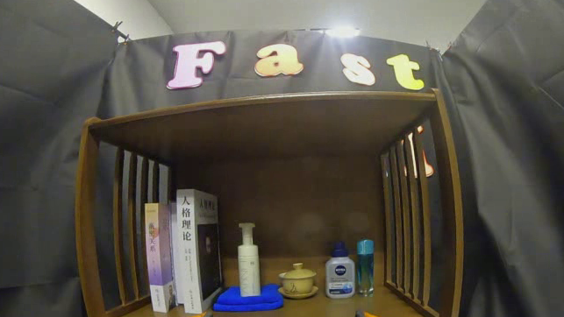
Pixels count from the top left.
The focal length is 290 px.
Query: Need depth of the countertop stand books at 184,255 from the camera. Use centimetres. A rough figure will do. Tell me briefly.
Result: The countertop stand books at 184,255 has a depth from the camera of 47 centimetres.
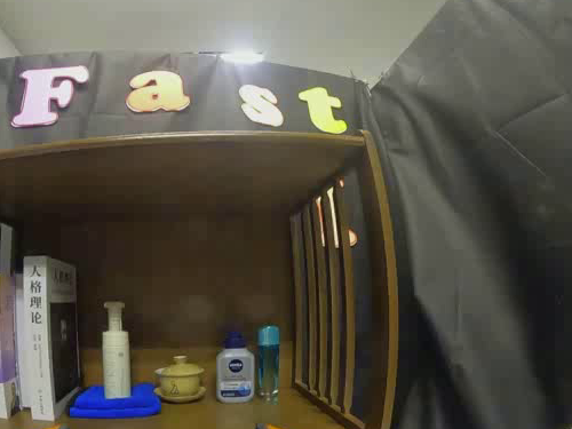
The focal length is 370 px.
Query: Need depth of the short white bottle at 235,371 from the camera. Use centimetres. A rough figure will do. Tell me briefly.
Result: The short white bottle at 235,371 has a depth from the camera of 53 centimetres.
